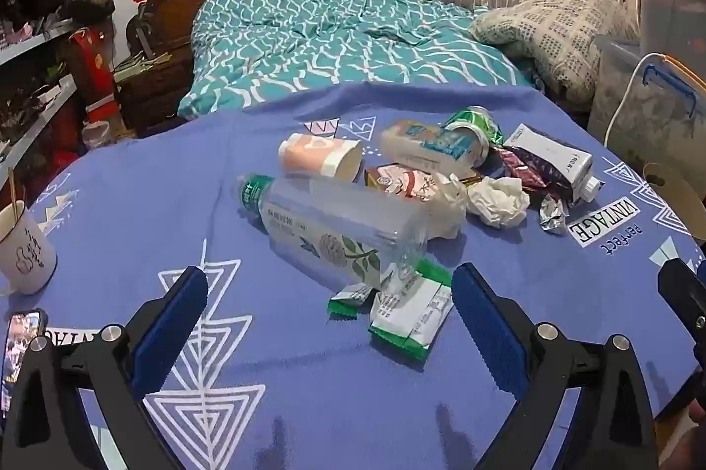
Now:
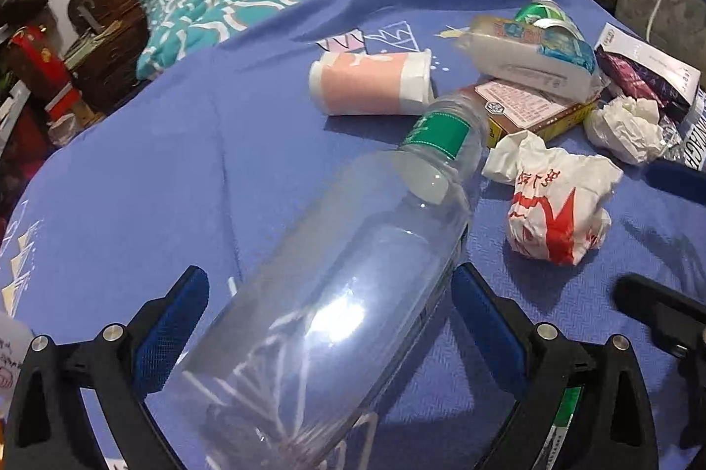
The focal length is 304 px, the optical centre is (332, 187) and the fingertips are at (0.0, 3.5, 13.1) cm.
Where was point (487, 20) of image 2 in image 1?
[401, 123]
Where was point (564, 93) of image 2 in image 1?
[440, 173]
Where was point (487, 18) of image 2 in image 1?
[404, 122]
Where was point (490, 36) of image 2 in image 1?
[391, 135]
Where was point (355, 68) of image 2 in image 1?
[306, 149]
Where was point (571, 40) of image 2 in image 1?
[459, 137]
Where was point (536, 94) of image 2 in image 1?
[422, 174]
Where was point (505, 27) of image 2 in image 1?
[409, 128]
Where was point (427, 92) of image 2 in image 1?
[335, 171]
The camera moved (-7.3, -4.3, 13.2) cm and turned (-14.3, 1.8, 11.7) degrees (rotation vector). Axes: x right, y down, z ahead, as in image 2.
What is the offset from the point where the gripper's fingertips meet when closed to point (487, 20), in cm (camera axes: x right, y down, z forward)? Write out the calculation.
Match in image 1: (401, 123)
Lens distortion: too large to triangulate
Depth by eye ≈ 18.6 cm
Right of the camera ≈ 12.0 cm
Down from the camera ≈ -12.9 cm
Offset = (right, down, depth) - fingertips = (12.0, -12.9, 18.6) - (0.0, 3.5, 13.1) = (12.0, -16.4, 5.5) cm
Between the fingers? no
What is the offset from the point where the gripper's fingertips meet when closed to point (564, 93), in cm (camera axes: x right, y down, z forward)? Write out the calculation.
Match in image 1: (440, 173)
Lens distortion: too large to triangulate
Depth by eye ≈ 15.9 cm
Right of the camera ≈ 16.2 cm
Down from the camera ≈ -6.5 cm
Offset = (right, down, depth) - fingertips = (16.2, -6.5, 15.9) - (0.0, 3.5, 13.1) = (16.2, -10.0, 2.8) cm
Between the fingers? no
